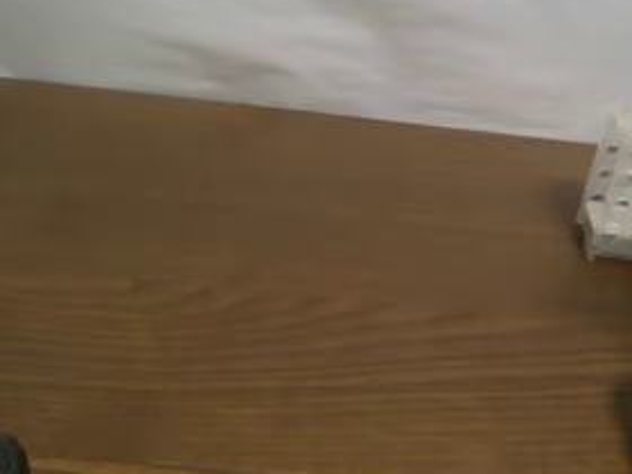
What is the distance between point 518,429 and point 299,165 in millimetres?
271

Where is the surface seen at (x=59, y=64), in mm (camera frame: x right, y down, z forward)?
(-212, -145, 628)

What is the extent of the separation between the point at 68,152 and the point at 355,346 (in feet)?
0.885

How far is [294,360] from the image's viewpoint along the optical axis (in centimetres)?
37.0

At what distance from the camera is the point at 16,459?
0.329 feet

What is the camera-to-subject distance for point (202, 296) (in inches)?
15.94

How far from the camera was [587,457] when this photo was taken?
0.328 meters

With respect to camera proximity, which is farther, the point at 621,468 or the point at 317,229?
the point at 317,229

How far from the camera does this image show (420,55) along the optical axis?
1.966ft

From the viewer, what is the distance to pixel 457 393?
1.173 feet

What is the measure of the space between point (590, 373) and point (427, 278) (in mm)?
109

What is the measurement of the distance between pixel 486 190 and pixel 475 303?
0.472 feet

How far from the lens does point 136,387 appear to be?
1.136ft

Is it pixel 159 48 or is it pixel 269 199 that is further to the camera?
pixel 159 48

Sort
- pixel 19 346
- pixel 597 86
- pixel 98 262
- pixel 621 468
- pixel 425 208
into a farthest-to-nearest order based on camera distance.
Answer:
pixel 597 86
pixel 425 208
pixel 98 262
pixel 19 346
pixel 621 468

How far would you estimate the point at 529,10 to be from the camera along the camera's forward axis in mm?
572

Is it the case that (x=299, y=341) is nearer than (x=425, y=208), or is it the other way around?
(x=299, y=341)

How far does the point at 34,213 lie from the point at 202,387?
18.3 centimetres

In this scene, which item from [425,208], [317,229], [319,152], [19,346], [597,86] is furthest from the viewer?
[597,86]

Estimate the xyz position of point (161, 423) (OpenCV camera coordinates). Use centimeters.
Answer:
(-6.7, 8.1, 32.9)

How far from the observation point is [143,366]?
358 mm

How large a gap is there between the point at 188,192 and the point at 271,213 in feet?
0.195

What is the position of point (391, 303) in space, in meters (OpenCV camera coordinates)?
(0.044, 0.038, 0.414)
